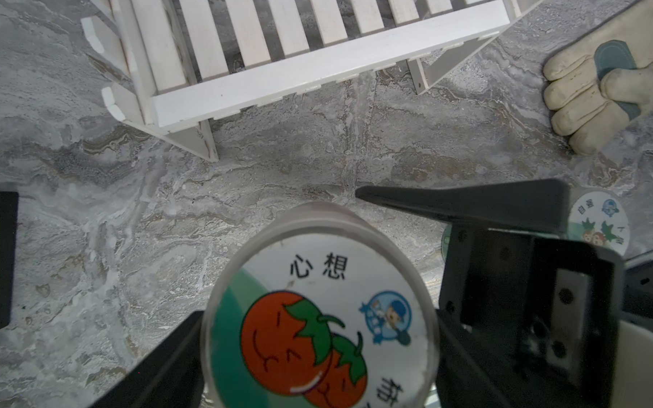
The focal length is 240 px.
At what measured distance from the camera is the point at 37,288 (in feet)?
0.882

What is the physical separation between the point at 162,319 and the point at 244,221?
5.55 inches

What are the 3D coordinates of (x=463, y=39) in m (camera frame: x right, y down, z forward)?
(0.108, -0.122, 0.188)

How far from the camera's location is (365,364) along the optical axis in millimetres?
80

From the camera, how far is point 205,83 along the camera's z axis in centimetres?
15.5

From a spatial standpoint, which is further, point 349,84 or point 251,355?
point 349,84

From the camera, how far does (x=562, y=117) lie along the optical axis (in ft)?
1.118

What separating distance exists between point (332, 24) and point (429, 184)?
0.745 feet

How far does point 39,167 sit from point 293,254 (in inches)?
14.74

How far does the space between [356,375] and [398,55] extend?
18.6 centimetres

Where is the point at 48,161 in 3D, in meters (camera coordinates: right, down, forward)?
(-0.321, -0.045, 0.268)

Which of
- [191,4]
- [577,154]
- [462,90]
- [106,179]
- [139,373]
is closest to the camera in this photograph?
[139,373]

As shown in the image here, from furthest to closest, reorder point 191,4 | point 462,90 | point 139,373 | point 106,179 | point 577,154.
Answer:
point 577,154, point 462,90, point 106,179, point 191,4, point 139,373

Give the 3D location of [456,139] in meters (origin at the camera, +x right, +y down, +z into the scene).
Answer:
(0.178, -0.085, 0.335)

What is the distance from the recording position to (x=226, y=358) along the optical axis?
78 mm

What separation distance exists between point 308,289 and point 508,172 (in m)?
0.379

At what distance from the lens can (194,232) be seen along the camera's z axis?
291 millimetres

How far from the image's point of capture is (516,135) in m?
0.346

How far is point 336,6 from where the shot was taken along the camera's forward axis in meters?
0.179

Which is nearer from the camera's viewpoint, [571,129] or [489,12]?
[489,12]

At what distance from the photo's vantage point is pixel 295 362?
7.8 centimetres

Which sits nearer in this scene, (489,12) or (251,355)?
(251,355)

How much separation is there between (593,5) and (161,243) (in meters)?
0.688
